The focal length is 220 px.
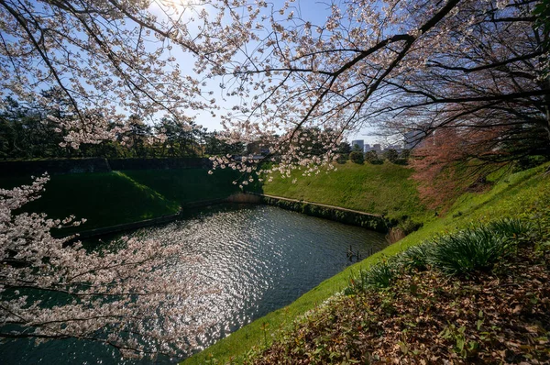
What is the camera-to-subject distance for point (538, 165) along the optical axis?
1173cm

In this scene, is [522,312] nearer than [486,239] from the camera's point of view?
Yes

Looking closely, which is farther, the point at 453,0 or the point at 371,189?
the point at 371,189

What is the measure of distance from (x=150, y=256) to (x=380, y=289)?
6.94 m

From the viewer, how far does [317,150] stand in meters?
7.02

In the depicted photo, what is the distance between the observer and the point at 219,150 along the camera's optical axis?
156 feet

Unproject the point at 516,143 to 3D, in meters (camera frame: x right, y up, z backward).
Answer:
(10.08, 1.63, -9.27)

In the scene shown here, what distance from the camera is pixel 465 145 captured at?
31.0ft

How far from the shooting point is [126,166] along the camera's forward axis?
31.6 meters

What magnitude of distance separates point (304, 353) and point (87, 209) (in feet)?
84.8

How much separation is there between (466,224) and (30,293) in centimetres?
1880

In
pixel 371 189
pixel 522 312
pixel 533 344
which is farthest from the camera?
pixel 371 189

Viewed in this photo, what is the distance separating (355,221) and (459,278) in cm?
1711

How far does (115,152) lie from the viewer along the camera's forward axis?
119ft

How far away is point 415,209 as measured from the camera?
60.7 ft

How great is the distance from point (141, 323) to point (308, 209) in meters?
18.4

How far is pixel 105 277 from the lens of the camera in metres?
7.19

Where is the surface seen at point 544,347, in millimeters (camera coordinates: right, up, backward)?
(2852, -1738, -2346)

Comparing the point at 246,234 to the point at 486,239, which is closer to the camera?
the point at 486,239

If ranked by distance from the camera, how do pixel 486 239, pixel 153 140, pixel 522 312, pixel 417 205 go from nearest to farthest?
pixel 522 312, pixel 486 239, pixel 153 140, pixel 417 205

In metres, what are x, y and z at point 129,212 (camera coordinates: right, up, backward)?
(-14.97, -3.07, -22.88)

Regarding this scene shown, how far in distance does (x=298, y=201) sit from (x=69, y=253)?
70.3ft

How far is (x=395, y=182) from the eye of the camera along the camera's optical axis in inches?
887
